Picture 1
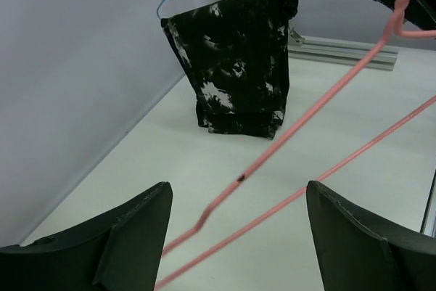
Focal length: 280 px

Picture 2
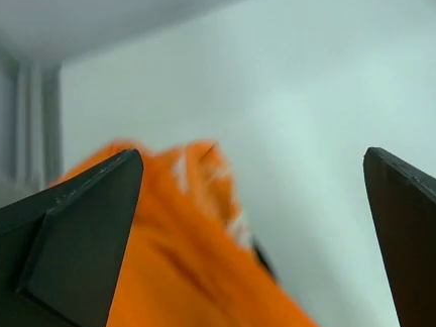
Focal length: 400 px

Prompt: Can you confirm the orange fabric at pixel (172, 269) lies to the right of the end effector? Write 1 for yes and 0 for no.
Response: 0

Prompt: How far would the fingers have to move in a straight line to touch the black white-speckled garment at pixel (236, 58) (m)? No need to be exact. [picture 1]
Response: 0.45 meters

